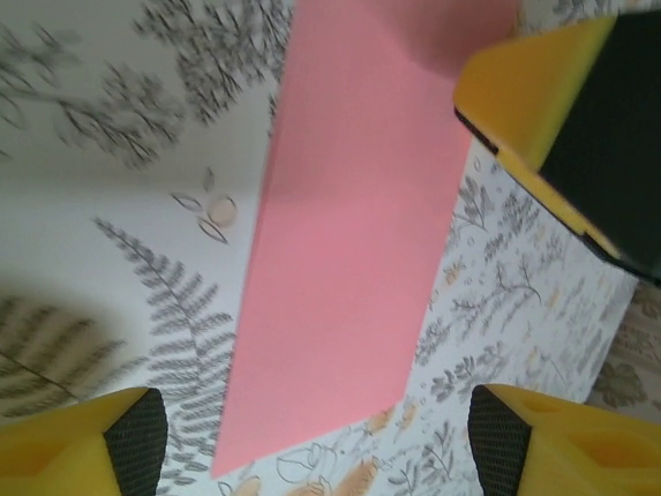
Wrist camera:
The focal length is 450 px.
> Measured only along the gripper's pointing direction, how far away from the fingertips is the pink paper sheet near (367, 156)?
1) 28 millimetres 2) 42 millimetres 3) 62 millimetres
3)
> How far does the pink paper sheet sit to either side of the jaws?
right 15 millimetres
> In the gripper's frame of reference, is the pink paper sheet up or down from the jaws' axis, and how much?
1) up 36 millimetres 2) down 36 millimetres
1)
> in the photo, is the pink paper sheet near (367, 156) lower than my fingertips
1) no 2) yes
1)
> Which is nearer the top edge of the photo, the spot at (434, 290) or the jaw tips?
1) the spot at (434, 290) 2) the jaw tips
1)
